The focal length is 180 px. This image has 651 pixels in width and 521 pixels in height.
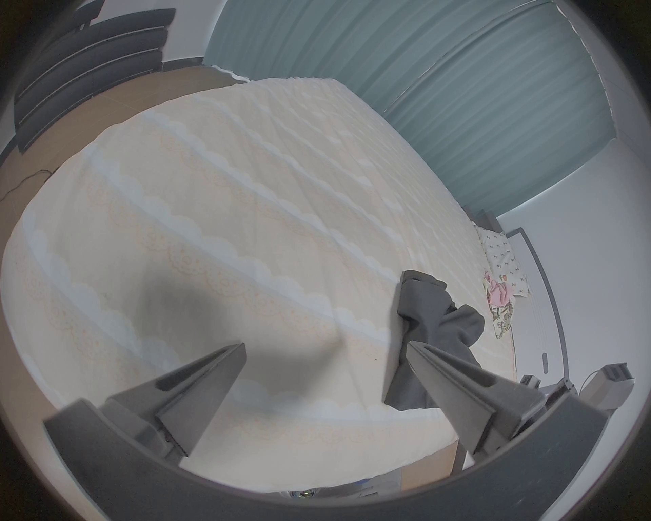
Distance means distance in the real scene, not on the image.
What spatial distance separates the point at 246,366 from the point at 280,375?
0.024 meters

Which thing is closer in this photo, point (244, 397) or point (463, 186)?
point (244, 397)

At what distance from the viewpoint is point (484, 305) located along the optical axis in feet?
1.746

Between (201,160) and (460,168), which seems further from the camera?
(460,168)

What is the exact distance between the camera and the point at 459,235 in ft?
2.130

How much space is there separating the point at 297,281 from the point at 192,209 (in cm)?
9.8

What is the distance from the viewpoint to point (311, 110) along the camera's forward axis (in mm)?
304

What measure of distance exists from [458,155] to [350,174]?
5.465 feet

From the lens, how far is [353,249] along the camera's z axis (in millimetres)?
193

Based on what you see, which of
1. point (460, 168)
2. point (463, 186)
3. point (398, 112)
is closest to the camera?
point (398, 112)

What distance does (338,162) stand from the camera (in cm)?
25.9

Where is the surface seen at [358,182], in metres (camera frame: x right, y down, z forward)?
(0.054, -0.125, 0.266)

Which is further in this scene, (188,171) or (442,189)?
(442,189)

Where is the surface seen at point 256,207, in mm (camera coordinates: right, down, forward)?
(-59, -46, 143)

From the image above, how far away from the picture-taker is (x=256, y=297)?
11.5 centimetres

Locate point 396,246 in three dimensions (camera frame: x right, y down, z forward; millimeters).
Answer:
(107, -22, 252)

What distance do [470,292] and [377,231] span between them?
18.09 inches

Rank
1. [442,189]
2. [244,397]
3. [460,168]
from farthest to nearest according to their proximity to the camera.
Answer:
[460,168] > [442,189] > [244,397]

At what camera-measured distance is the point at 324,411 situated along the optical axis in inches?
4.16

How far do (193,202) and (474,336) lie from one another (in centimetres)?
47.0

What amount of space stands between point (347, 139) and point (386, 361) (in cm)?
39.4

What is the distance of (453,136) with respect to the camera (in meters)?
1.068

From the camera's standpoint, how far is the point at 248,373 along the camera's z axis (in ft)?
0.301
